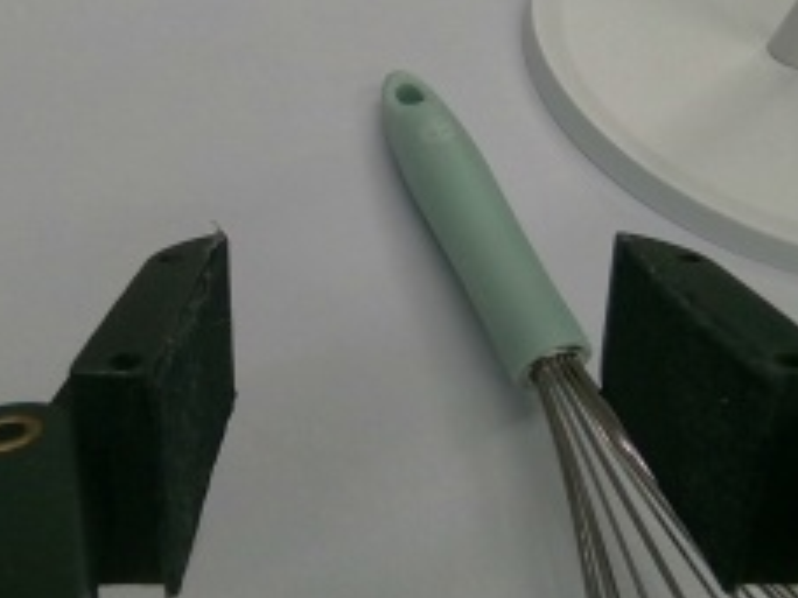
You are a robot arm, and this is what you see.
narrower than 0.9 centimetres, the handle @ (533, 326)?
A) Yes
B) No
=> B)
How far away from the viewer does the handle @ (533, 326) sit?
A) 18.9 centimetres
B) 27.0 centimetres
=> A)
